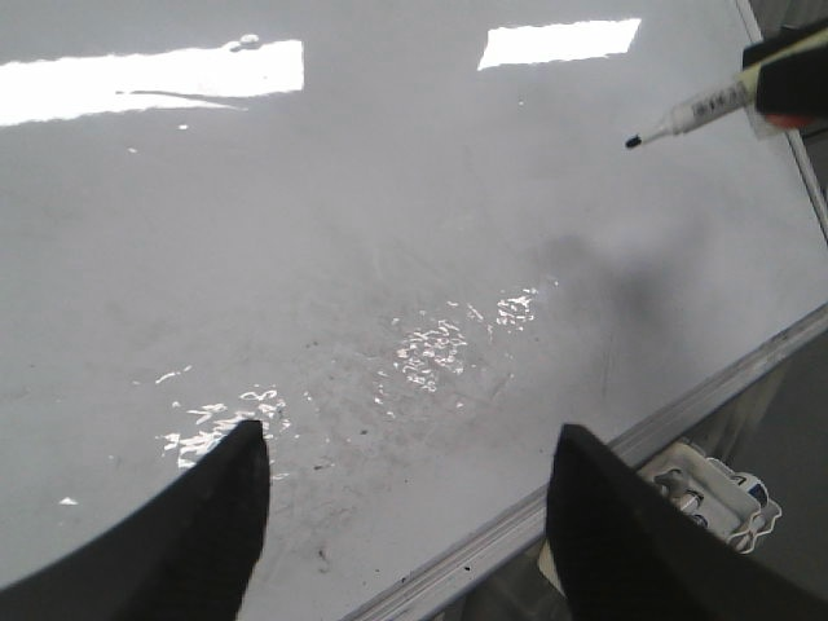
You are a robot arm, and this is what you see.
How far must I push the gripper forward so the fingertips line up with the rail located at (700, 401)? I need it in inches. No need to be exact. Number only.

10

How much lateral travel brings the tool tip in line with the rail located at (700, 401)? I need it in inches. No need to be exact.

right 7

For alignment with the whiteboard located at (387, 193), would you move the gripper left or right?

left

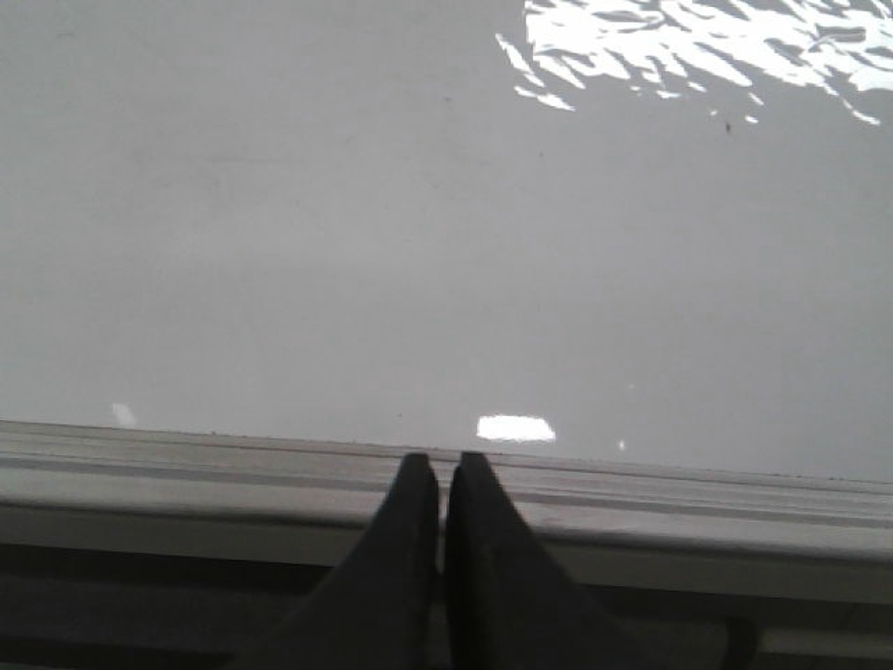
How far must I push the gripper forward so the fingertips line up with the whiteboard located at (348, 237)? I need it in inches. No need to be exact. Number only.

4

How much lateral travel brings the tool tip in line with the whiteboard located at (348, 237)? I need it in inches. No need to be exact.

left 1

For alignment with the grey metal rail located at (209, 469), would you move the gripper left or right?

left

